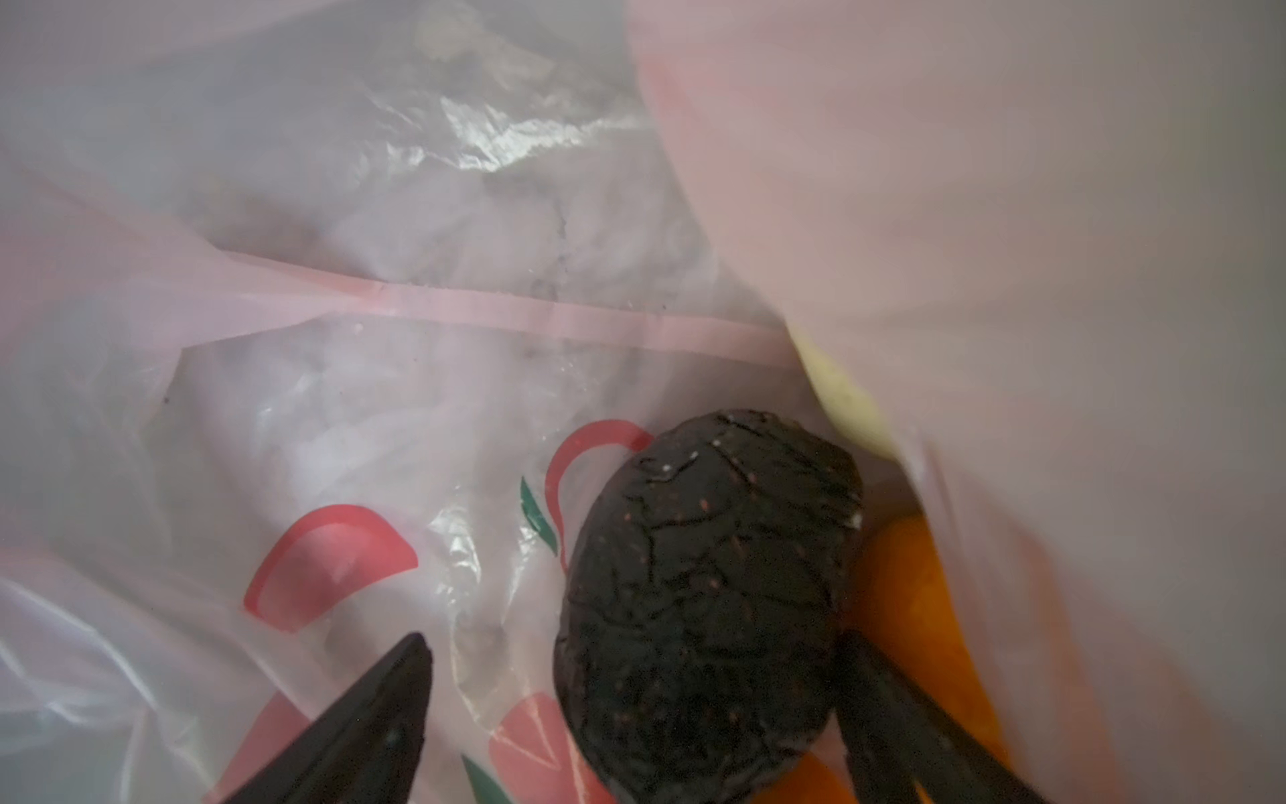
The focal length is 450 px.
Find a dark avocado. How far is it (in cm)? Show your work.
Position in the image: (702, 591)
Edge pixels: (567, 589), (838, 628)
Span in pixels = √((838 - 567)² + (628 - 589)²) = 274 px
Physical span ≈ 5.0 cm
Distance from the camera = focal length × physical span / span in pixels = 450 × 5.0 / 274 = 8.2 cm
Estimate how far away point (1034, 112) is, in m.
0.115
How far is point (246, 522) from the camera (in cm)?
14.3
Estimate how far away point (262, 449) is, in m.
0.141
